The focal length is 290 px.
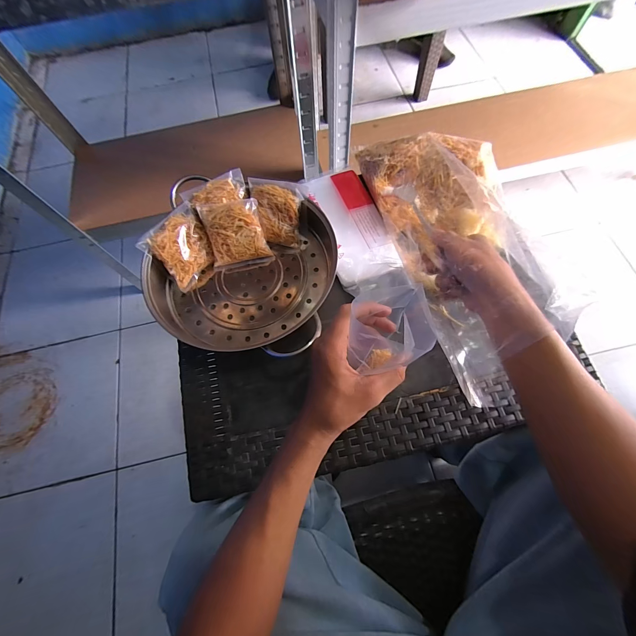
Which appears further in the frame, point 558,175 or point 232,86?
point 232,86

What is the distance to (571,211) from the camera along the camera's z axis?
3.718 ft

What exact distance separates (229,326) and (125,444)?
639 millimetres

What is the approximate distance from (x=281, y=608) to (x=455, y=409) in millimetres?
291

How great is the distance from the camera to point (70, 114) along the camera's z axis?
4.265 ft

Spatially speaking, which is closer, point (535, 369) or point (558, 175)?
point (535, 369)

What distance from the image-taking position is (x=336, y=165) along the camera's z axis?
2.192ft

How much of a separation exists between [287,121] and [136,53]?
52.97 inches

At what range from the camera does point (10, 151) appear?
47.06 inches

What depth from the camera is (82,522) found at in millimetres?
724

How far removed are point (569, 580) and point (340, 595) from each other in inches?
9.50

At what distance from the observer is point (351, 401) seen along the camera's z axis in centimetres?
27.0

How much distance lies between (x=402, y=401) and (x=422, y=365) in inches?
2.20

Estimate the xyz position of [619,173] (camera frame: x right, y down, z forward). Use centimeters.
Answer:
(109.8, -52.5, 106.5)

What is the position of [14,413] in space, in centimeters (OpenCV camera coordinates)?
(-86.0, 27.1, 83.0)

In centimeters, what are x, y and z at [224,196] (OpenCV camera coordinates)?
(-14.1, -18.2, 43.9)

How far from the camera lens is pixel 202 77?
4.484 ft

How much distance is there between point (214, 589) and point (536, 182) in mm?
1415

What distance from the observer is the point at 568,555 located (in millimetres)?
305

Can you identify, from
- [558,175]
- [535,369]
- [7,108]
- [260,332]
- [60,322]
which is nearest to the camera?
[535,369]

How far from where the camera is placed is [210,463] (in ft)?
1.179

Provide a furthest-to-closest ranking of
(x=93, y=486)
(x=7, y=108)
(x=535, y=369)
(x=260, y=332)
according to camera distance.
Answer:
(x=7, y=108) → (x=93, y=486) → (x=260, y=332) → (x=535, y=369)

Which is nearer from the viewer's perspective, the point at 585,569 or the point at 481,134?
the point at 585,569
